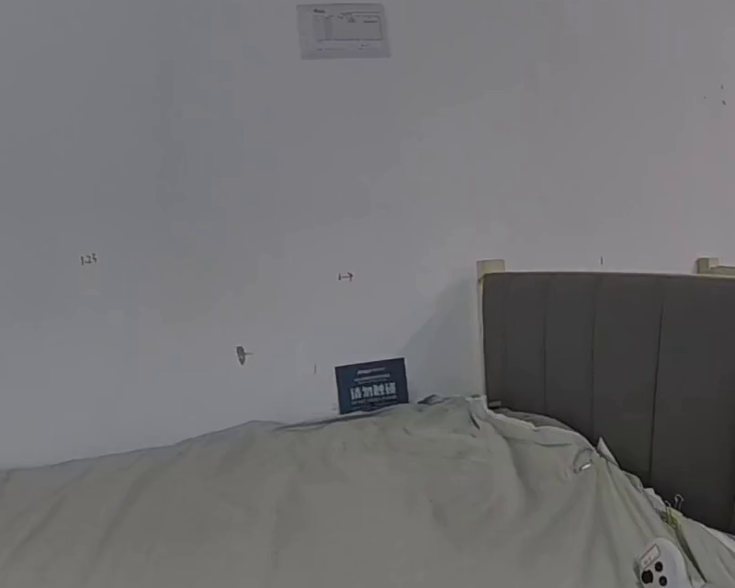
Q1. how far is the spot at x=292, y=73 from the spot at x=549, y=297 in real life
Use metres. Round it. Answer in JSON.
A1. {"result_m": 0.81}

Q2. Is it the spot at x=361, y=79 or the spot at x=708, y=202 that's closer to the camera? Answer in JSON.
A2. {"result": "spot at x=361, y=79"}

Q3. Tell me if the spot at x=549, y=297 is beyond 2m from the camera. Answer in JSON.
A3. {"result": false}

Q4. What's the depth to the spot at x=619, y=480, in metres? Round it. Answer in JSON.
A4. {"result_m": 0.61}

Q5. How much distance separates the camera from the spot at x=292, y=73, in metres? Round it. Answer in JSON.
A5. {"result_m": 1.24}

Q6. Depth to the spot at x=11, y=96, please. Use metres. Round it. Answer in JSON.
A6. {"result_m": 1.08}

